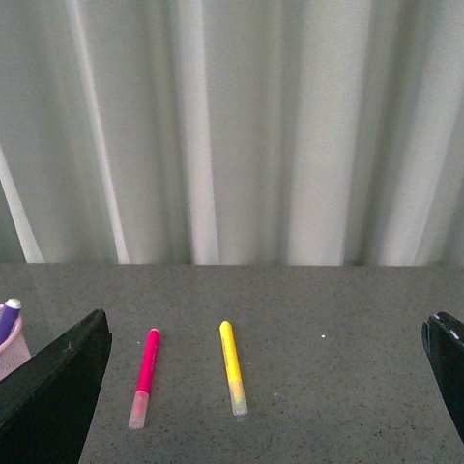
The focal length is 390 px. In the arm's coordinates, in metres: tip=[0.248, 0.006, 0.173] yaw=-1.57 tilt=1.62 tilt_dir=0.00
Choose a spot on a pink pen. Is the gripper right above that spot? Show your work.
Pink pen: at (146, 376)
Spot straight below the gripper: below the picture
Offset right in the picture ≈ -0.110 m
Offset up in the picture ≈ 0.234 m
Picture right, in the arm's axes = (cos(yaw), sin(yaw)) = (cos(-1.57), sin(-1.57)) = (0.001, -1.000)
Picture up, in the arm's axes = (-sin(yaw), cos(yaw)) = (1.000, 0.001)
Move = offset right × picture right + offset up × picture up = -0.110 × (0.001, -1.000) + 0.234 × (1.000, 0.001) = (0.234, 0.110) m
Target = tip + move = (0.248, 0.006) + (0.234, 0.110) = (0.482, 0.116) m
Length of the move = √(0.234² + 0.110²) = 0.259 m
Lined up (within 0.02 m)? 0.259 ≥ 0.02, so no
